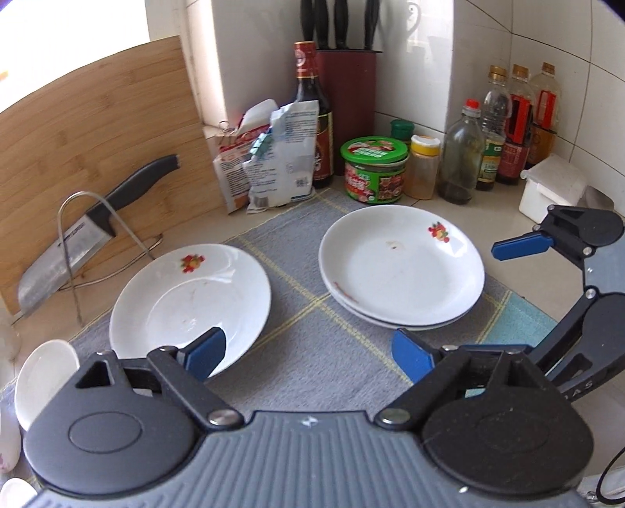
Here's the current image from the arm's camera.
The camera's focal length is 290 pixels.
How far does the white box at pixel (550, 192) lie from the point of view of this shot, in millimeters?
Depth: 337 mm.
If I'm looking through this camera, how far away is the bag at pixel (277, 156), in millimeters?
400 mm.
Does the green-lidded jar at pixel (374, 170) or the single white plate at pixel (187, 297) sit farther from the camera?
That's the green-lidded jar.
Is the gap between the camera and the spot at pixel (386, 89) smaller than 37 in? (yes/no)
Yes.
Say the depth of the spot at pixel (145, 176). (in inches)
About 11.2 in from the camera.
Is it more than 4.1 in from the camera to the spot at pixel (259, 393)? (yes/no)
Yes.
